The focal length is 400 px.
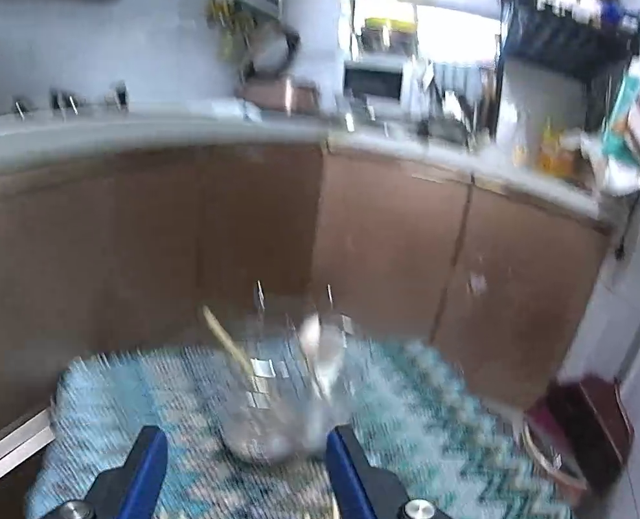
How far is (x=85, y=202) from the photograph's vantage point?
1.419 ft

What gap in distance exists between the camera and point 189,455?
367 mm

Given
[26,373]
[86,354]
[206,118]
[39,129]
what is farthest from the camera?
[206,118]

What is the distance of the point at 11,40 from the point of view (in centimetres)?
64.8

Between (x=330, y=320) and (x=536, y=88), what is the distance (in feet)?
5.014

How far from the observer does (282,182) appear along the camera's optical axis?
0.967 meters

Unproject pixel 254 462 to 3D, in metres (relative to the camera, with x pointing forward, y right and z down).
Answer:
(0.378, -0.065, 0.214)

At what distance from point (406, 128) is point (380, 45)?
384mm

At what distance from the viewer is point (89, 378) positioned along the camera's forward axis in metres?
0.445

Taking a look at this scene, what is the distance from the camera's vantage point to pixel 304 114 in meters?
1.514

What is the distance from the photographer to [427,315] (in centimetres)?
120.5

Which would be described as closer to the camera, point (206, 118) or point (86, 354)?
point (86, 354)

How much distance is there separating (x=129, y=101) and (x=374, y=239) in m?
0.875

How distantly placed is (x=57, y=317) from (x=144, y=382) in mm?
145

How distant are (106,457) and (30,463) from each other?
0.173 m

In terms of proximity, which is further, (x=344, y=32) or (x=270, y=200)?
(x=344, y=32)

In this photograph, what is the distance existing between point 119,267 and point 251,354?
0.274 meters

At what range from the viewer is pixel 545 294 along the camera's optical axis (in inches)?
41.41

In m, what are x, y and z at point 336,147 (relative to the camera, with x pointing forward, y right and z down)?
(1.170, 0.057, -0.339)

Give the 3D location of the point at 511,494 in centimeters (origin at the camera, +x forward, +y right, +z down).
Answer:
(37.6, 24.5, 26.0)

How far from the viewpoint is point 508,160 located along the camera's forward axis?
1452mm

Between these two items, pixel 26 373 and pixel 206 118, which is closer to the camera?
pixel 26 373

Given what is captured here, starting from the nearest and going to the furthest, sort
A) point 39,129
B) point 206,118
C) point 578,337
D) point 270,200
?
point 39,129 → point 206,118 → point 270,200 → point 578,337
